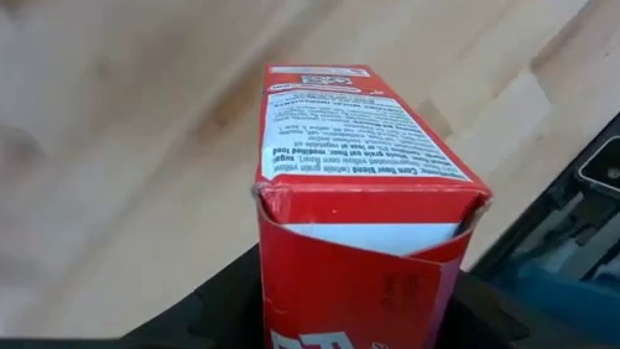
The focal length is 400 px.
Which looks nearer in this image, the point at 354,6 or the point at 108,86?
the point at 108,86

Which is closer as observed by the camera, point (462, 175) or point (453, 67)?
point (462, 175)

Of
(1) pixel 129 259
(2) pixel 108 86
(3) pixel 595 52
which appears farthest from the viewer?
(3) pixel 595 52

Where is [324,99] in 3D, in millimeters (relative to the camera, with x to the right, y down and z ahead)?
(4, -19, 101)

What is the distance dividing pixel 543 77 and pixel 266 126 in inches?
11.05

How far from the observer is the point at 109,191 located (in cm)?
21.6

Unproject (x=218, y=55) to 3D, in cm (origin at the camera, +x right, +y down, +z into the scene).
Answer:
(-4.9, -6.3, 21.5)

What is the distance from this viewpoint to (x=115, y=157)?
0.213 m

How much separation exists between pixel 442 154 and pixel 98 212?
0.665 feet

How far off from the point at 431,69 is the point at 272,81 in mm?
173

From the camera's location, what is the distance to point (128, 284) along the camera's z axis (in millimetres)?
234

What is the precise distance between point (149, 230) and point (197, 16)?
0.121m

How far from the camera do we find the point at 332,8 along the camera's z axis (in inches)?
8.99

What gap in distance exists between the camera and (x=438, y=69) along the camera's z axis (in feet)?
0.860

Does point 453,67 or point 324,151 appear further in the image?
point 453,67

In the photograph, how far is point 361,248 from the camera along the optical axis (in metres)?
0.062

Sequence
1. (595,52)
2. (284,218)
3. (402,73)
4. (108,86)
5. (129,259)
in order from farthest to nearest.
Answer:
(595,52)
(402,73)
(129,259)
(108,86)
(284,218)

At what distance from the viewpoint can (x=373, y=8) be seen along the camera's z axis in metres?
0.236

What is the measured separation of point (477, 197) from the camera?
61 millimetres

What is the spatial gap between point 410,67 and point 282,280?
218 mm

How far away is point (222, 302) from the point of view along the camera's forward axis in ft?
0.225

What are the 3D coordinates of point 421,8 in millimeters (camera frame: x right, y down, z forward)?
(67, -100, 246)

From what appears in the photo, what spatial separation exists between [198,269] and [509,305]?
0.687 ft
